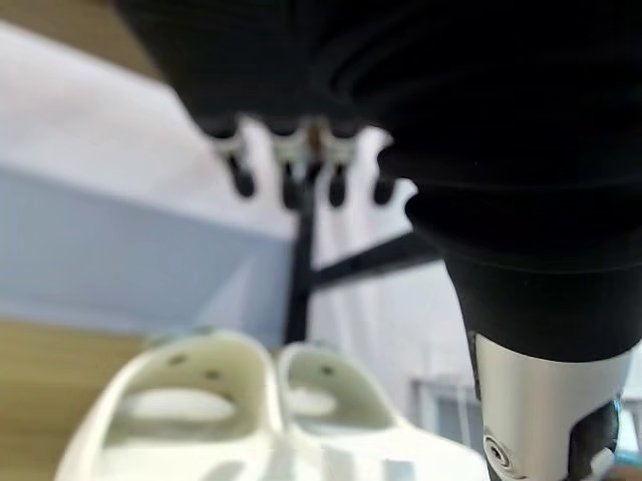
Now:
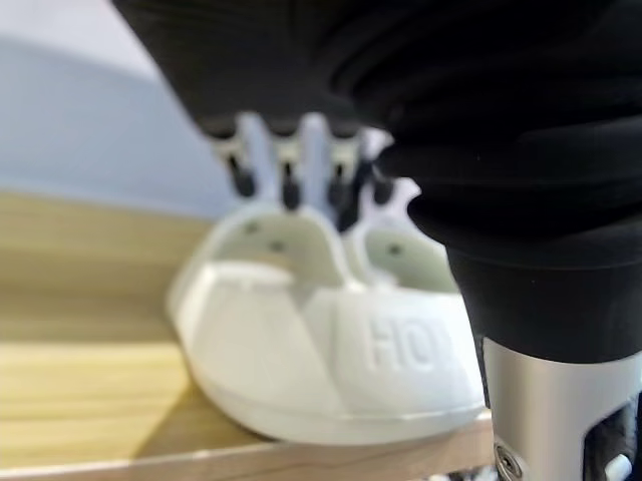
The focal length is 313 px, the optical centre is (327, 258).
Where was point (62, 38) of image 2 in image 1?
[27, 162]
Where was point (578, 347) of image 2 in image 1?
on the gripper
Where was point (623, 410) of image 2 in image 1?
on the gripper
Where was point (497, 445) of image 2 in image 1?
on the gripper
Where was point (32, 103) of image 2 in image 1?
out of view
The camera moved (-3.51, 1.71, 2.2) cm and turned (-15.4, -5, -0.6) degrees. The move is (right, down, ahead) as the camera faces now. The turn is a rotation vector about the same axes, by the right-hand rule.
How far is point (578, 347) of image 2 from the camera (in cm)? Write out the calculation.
In image 1: it moves with the camera, so can't triangulate
Estimated depth ≈ 7.3 cm
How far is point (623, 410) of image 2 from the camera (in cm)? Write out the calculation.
In image 1: it moves with the camera, so can't triangulate
Estimated depth ≈ 7.9 cm
